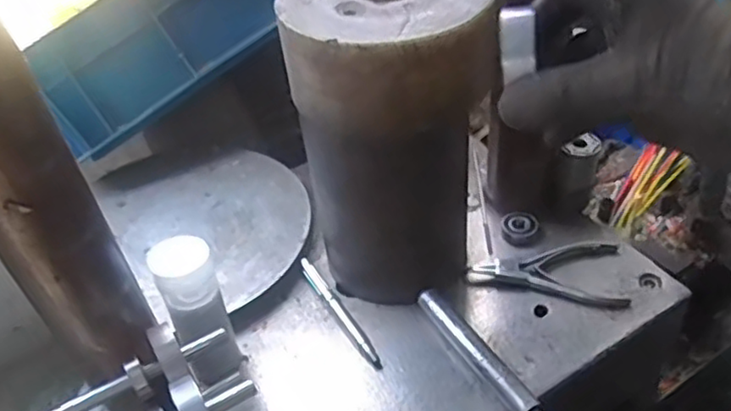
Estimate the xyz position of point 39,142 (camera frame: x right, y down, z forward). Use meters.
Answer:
(-0.176, -0.033, 0.367)

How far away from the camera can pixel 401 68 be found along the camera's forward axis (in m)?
0.420

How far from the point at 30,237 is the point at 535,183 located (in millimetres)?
446

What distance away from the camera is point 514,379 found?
0.489 metres

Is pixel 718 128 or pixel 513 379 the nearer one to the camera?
pixel 718 128

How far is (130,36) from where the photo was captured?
685mm

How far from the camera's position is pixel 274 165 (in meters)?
0.720

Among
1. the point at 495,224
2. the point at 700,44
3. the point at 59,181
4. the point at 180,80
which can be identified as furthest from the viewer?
the point at 180,80

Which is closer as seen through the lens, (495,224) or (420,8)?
(420,8)

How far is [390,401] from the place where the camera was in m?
0.506

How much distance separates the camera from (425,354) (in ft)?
1.771

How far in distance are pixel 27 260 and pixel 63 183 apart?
5.4 centimetres

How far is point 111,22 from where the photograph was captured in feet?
2.218

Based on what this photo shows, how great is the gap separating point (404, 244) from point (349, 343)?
0.095 meters

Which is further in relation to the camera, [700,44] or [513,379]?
[513,379]

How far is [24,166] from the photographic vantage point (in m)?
0.364

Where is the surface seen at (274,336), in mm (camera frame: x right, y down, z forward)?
(-79, 114, 565)

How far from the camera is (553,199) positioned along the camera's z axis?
0.648m

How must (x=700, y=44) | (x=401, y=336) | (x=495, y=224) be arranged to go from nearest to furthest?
(x=700, y=44) → (x=401, y=336) → (x=495, y=224)

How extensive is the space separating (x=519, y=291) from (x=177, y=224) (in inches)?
13.31

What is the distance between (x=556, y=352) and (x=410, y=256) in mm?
144

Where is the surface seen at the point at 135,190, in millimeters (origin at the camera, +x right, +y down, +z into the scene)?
(-241, -14, 704)

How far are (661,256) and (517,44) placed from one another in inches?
18.69
